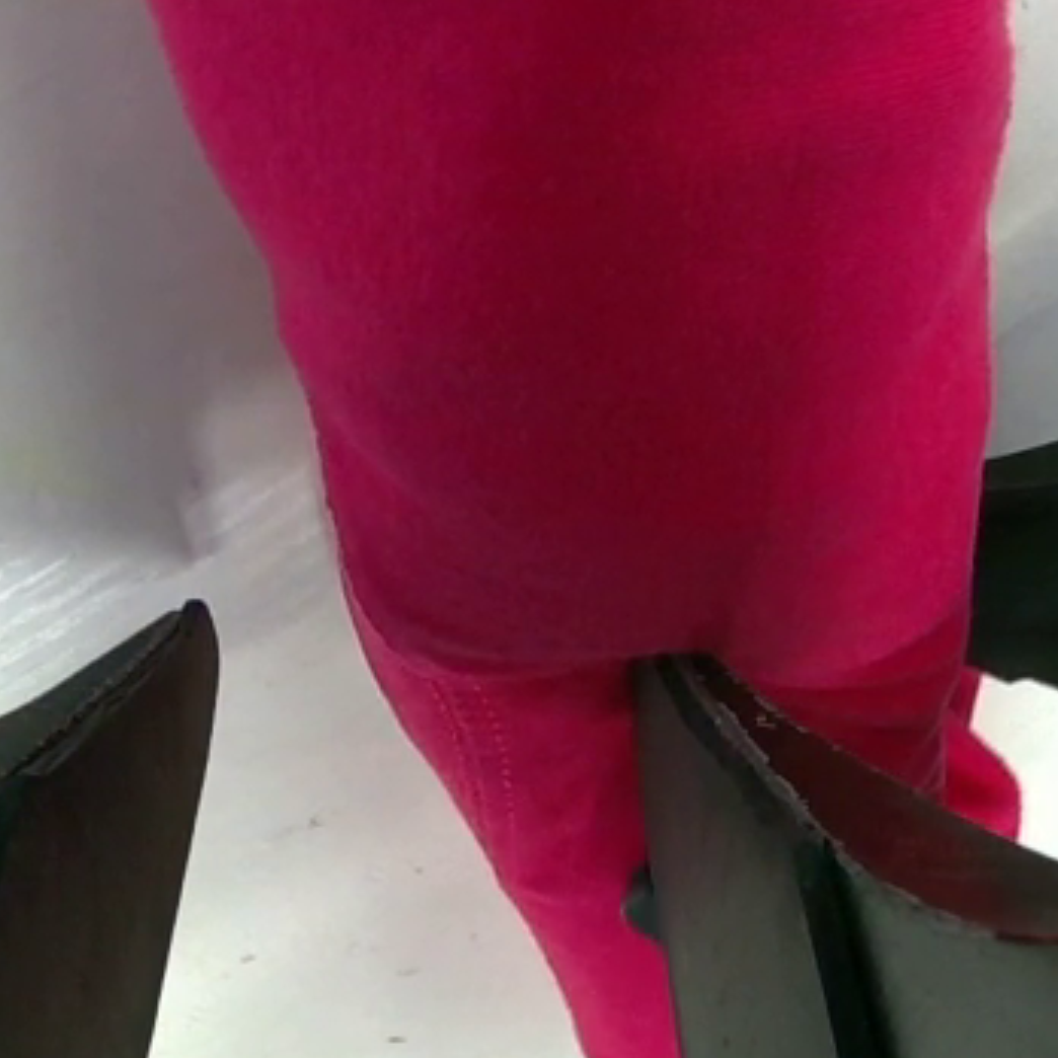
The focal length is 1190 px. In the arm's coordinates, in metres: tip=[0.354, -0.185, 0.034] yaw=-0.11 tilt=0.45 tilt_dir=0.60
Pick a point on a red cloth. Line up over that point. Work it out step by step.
Red cloth: at (591, 77)
Where the gripper would land: (422, 644)
Error right in the image ≈ 0.014 m
Error up in the image ≈ 0.071 m
Image right, in the arm's axes = (cos(yaw), sin(yaw)) = (cos(-0.11), sin(-0.11)) = (0.994, -0.110)
Image up, in the arm's axes = (-sin(yaw), cos(yaw)) = (0.110, 0.994)
Move = error right × image right + error up × image up = 0.014 × (0.994, -0.110) + 0.071 × (0.110, 0.994) = (0.022, 0.069) m
Target = tip + move = (0.354, -0.185) + (0.022, 0.069) = (0.376, -0.116) m
Length of the move = √(0.022² + 0.069²) = 0.072 m
Lined up to begin with (within 0.02 m)? 0.072 ≥ 0.02, so no
